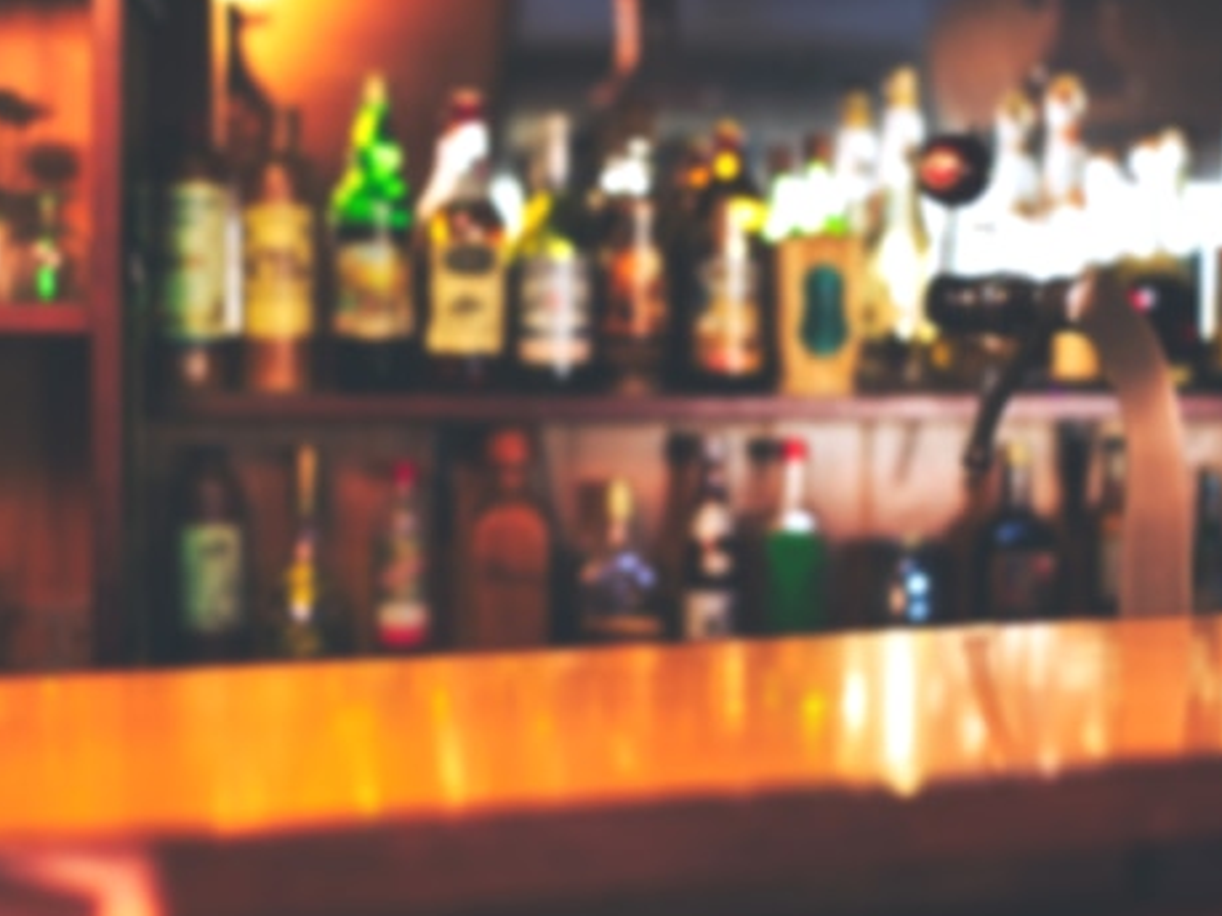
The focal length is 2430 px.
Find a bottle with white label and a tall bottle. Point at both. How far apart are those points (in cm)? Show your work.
Bottle with white label: pixel (555, 275), depth ≈ 231.3 cm
Tall bottle: pixel (374, 254), depth ≈ 230.4 cm
Offset in the image plane ≈ 17.3 cm
Depth offset = 231.3 - 230.4 = 0.9 cm
Total distance = √(offset in the image plane² + depth offset²) = √(17.3² + 0.9²) = 17.3 cm
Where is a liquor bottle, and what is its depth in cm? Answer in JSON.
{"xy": [898, 254], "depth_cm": 255.3}
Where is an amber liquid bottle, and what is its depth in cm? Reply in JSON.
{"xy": [278, 270], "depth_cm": 229.9}
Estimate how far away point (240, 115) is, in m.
2.444
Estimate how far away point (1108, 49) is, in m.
2.702
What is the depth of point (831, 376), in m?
2.367
